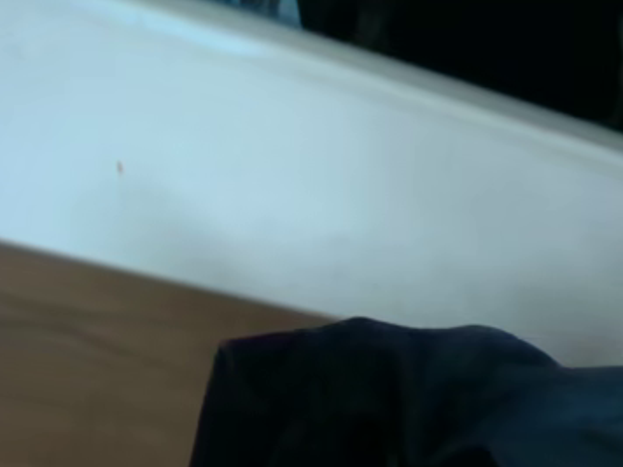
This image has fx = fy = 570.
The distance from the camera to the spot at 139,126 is 26.7 in.
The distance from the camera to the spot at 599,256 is 28.0 in.
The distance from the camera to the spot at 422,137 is 24.8 in.
